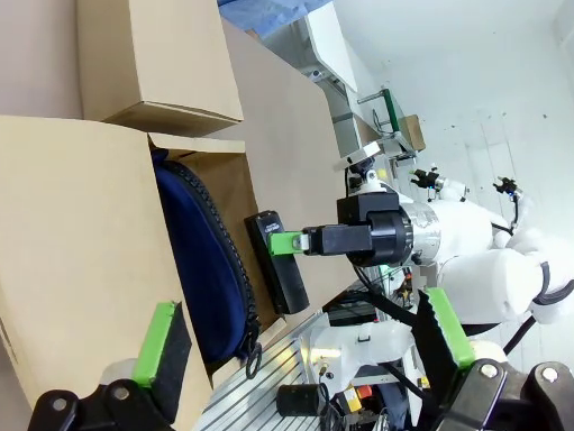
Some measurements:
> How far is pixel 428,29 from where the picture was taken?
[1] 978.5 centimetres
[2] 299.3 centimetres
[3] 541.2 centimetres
2
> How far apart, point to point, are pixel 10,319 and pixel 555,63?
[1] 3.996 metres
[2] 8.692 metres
1
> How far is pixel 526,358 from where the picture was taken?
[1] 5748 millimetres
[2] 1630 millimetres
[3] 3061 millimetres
3
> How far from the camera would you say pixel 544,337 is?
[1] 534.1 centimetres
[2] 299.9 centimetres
2
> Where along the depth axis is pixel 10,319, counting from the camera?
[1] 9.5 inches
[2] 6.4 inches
2
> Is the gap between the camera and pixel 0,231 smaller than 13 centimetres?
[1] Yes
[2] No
2
